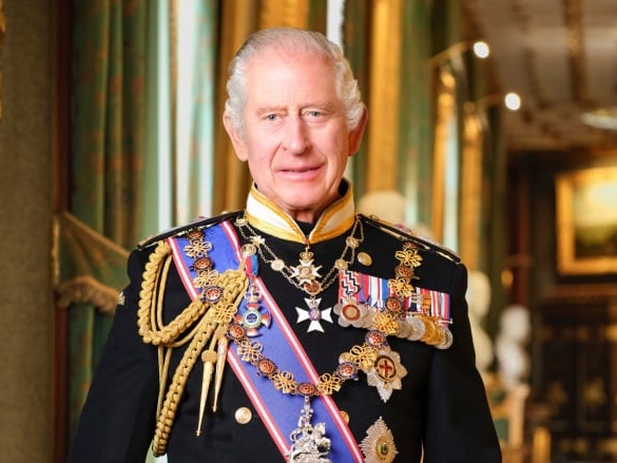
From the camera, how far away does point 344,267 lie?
8.56 feet

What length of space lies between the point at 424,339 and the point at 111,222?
7.35 ft

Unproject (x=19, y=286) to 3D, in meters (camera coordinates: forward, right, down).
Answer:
(4.23, -0.99, 0.19)

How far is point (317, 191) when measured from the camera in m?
2.52

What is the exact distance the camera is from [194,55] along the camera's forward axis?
519 centimetres

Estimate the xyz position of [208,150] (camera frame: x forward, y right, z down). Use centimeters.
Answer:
(514, -42, -34)

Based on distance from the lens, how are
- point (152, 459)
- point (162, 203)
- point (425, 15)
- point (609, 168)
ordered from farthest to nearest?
point (609, 168)
point (425, 15)
point (162, 203)
point (152, 459)

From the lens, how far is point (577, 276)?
20272 mm

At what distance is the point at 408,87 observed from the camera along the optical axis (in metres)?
10.2

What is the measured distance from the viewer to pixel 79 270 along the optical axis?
4.42 m

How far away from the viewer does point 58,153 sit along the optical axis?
4.48 meters

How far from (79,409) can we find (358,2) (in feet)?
15.0

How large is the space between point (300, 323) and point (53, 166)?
85.8 inches

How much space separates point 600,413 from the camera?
19.2 metres

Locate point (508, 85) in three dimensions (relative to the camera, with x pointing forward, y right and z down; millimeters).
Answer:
(16452, 2658, -1931)

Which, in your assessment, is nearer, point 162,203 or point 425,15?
point 162,203

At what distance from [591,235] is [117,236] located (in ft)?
54.0

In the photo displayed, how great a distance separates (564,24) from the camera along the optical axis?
1343 cm

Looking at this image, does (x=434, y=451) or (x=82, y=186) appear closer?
(x=434, y=451)

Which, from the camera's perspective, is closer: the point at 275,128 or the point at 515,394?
the point at 275,128

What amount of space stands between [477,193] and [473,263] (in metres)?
0.94

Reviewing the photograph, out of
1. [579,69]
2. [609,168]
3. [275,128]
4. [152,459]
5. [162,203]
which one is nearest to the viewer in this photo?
[275,128]

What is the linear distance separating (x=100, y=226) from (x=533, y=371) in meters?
16.6
